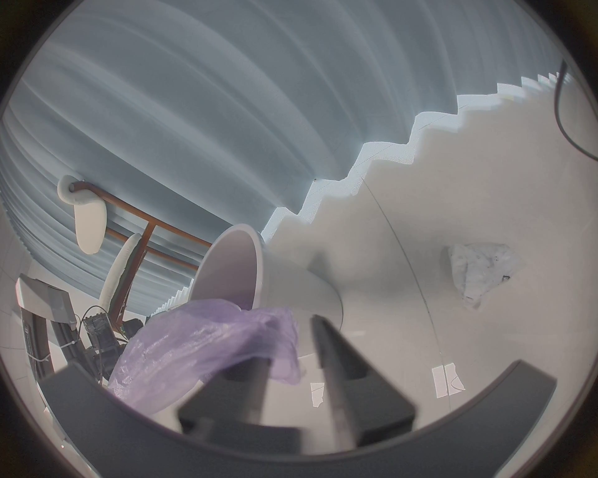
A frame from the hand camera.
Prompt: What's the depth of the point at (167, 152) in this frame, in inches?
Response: Close to 13.6 in.

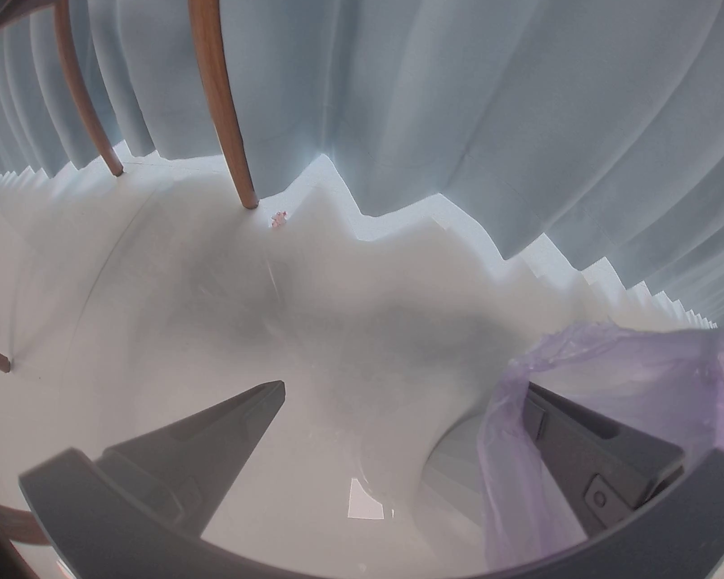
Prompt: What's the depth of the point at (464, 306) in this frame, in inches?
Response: Close to 11.6 in.

